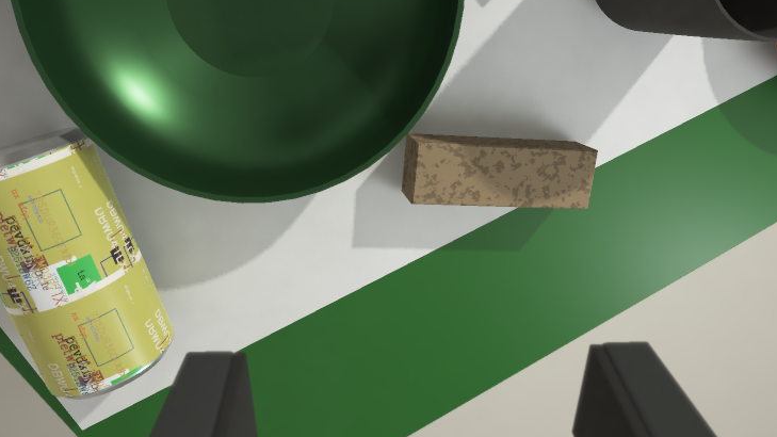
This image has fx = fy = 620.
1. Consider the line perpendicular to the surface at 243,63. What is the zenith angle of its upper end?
~0 deg
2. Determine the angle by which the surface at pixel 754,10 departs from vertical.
~2 deg
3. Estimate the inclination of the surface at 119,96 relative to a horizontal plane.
~42 deg
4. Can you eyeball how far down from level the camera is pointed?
~69 deg
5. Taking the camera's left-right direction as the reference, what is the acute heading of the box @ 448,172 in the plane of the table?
~5 deg
